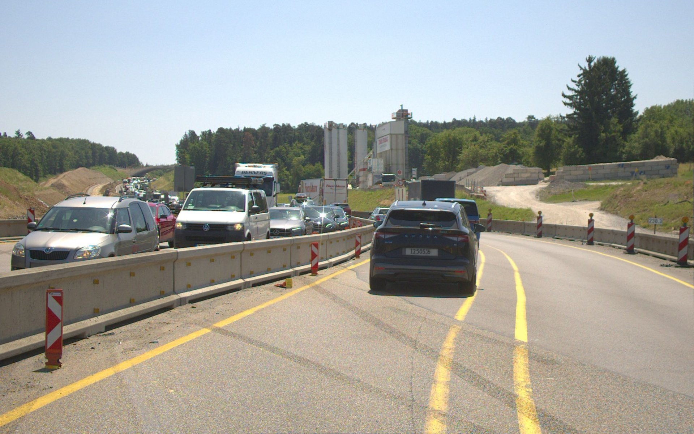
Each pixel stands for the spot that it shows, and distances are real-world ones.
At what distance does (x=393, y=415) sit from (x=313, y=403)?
0.87 metres

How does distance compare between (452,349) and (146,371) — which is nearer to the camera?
(146,371)

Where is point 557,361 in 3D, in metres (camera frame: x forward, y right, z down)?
(12.05, 2.08, 1.44)

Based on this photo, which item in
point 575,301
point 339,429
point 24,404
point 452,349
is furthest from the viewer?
point 575,301

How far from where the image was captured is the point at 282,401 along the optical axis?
9.35m

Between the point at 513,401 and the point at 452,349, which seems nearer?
the point at 513,401

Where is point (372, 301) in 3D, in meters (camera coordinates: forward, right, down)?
(19.17, 0.43, 1.37)

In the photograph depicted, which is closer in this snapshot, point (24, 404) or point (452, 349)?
point (24, 404)

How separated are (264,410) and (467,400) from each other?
1.66m

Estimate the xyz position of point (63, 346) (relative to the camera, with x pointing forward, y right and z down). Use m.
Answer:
(10.94, -2.49, 1.17)

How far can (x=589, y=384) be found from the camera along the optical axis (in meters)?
10.6

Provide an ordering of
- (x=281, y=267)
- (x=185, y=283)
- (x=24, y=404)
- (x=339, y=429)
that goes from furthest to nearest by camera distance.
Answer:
1. (x=281, y=267)
2. (x=185, y=283)
3. (x=24, y=404)
4. (x=339, y=429)

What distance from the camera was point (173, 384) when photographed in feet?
33.2

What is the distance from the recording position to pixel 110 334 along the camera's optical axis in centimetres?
1393

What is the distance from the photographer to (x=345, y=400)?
373 inches

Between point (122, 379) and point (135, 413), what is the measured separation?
1.72 meters

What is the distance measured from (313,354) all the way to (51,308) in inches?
112

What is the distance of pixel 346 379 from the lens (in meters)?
10.6

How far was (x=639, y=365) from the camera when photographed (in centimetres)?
1194

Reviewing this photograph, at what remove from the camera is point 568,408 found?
368 inches

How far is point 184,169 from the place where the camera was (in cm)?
7757

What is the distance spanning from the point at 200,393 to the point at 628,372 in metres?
4.13

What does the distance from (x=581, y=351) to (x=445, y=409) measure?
4184mm
